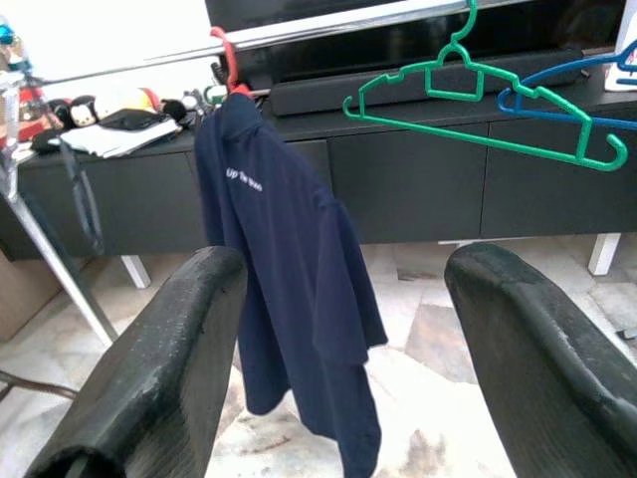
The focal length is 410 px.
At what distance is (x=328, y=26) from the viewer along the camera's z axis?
43.2 cm

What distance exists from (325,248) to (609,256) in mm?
1088

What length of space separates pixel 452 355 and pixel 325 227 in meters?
0.781

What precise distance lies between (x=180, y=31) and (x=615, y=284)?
4.816ft

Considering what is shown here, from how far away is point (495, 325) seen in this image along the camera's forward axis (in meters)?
0.077

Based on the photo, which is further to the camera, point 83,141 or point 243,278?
point 83,141

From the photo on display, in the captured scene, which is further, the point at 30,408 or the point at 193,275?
the point at 30,408

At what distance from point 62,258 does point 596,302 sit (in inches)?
48.98

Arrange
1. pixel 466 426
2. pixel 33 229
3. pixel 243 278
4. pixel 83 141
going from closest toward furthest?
pixel 243 278
pixel 33 229
pixel 466 426
pixel 83 141

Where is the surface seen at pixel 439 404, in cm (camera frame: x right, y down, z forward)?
(26.4, 37.0, 91.4)

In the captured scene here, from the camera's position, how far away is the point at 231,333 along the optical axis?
8.7 centimetres

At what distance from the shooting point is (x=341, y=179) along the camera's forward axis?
0.984 meters

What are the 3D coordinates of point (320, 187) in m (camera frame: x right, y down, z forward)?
(-0.002, -0.050, 0.376)

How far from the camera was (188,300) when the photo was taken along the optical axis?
7.1 cm

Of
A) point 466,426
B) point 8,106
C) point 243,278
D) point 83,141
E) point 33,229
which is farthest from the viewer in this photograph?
point 83,141

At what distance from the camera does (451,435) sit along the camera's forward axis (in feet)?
2.803

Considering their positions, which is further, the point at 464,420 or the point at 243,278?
the point at 464,420

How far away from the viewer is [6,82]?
1.555 feet

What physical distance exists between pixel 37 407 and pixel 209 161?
971mm

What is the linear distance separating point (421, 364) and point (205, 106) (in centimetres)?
98.4

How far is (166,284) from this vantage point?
0.080 meters

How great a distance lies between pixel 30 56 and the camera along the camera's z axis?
130.6cm

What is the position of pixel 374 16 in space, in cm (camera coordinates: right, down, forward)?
(5.5, -24.2, 42.8)
